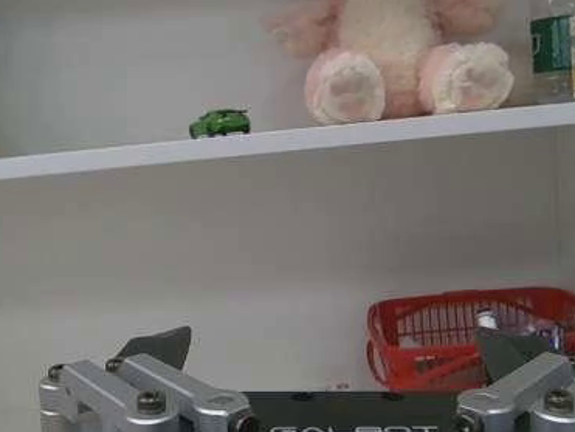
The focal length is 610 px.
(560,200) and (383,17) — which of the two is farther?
(560,200)

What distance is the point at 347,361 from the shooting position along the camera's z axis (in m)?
0.806

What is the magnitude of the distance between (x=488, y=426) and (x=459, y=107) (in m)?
0.447

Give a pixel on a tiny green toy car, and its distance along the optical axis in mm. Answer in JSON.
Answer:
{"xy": [219, 123], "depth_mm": 545}

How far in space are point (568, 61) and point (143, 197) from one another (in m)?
0.521

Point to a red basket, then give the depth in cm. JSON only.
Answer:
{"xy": [425, 363], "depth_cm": 61.8}

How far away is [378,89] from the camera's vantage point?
540 mm

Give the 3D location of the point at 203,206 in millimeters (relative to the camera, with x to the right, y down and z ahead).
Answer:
(-107, -12, 786)

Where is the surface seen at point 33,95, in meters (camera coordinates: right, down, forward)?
(-0.324, -0.155, 0.778)

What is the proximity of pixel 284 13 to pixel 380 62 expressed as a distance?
11.4 cm

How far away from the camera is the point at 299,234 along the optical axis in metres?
0.784

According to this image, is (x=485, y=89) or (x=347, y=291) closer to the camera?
(x=485, y=89)

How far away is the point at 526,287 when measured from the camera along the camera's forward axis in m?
0.773

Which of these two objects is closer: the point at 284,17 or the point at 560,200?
the point at 284,17

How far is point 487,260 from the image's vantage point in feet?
2.546

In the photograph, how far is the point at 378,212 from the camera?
0.774 metres

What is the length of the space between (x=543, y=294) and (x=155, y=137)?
0.528m

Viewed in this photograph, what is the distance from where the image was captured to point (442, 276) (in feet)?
2.566

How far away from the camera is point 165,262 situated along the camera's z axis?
2.627 ft
